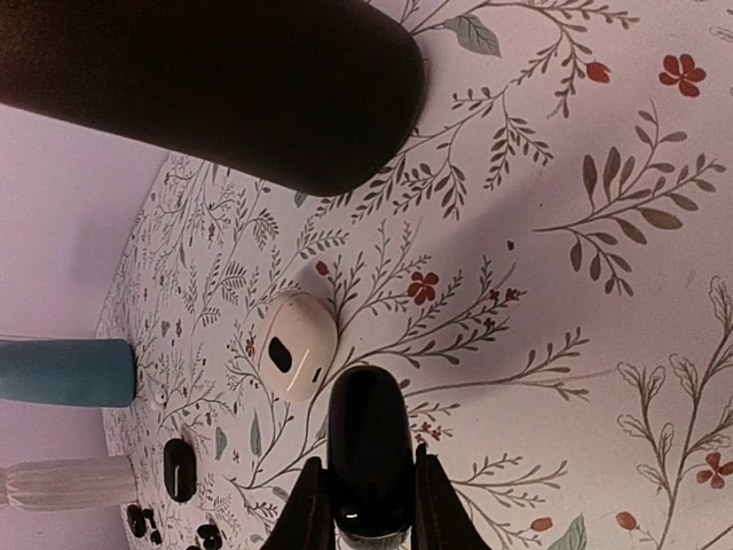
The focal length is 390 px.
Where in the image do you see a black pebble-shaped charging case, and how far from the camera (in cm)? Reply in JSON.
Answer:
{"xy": [369, 440], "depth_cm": 8.8}

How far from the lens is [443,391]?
144 mm

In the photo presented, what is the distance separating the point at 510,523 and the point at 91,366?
50.5 centimetres

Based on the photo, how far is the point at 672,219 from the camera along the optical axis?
92 millimetres

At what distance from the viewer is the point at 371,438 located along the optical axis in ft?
0.291

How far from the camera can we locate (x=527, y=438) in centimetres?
11.8

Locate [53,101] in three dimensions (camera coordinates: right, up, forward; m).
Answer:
(-0.105, 0.057, 0.092)

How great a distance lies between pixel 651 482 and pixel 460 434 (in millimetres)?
72

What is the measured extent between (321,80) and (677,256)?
130mm

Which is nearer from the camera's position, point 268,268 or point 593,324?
point 593,324

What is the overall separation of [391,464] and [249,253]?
0.198m

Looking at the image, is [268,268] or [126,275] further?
[126,275]

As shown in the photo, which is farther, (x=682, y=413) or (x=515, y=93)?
(x=515, y=93)

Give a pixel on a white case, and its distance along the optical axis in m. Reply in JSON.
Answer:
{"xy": [296, 345], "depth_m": 0.173}

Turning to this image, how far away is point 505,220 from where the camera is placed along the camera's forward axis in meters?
0.133

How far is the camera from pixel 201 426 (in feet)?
0.968

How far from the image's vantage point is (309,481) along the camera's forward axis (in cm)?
7.8

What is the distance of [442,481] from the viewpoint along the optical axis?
7.7 centimetres

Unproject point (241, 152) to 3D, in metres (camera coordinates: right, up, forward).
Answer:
(-0.049, 0.047, 0.142)
